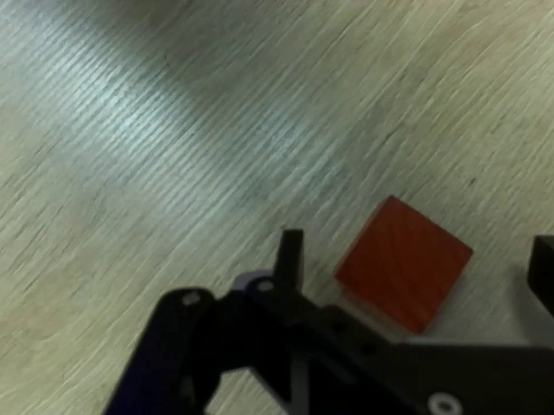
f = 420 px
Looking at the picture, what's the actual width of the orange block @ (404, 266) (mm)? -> 44 millimetres
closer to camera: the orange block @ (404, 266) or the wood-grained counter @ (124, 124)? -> the orange block
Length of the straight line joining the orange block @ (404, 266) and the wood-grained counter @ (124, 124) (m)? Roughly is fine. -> 0.15 metres
